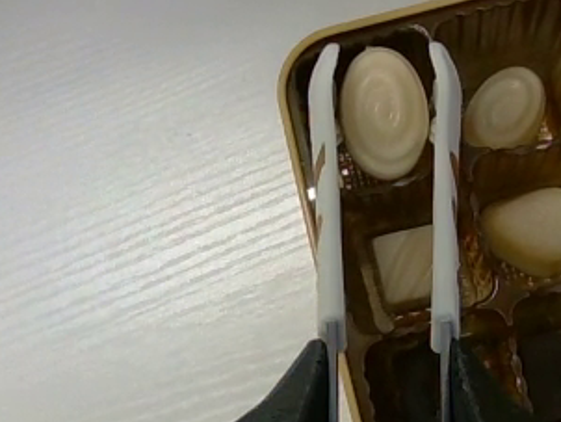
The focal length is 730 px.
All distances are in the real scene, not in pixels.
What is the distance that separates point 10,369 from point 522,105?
7.94 inches

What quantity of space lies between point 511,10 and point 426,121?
42mm

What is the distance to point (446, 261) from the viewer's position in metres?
0.15

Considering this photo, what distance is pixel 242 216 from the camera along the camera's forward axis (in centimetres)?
26.8

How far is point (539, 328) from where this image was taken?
0.639 feet

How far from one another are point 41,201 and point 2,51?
6.2 centimetres

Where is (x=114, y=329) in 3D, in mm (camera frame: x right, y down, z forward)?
(-58, 43, 269)

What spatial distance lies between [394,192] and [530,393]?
0.233 ft

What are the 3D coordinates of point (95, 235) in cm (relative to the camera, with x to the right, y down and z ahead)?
(-6.6, 0.9, 27.8)

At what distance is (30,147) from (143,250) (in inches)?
2.34

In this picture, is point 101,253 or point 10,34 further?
point 10,34

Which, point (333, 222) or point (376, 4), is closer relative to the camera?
point (333, 222)

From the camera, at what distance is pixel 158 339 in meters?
0.27

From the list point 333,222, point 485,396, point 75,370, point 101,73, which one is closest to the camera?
point 485,396

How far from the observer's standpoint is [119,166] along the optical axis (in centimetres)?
28.1

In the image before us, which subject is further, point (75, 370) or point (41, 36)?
point (41, 36)

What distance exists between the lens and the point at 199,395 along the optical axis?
0.848ft

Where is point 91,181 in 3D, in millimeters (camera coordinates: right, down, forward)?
(-68, -10, 282)

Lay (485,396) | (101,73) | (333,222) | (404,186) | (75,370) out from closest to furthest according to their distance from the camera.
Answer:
(485,396)
(333,222)
(404,186)
(75,370)
(101,73)

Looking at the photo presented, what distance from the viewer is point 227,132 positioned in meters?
0.28

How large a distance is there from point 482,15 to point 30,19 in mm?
177

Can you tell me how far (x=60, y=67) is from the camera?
294 millimetres

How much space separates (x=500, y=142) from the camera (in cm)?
23.4
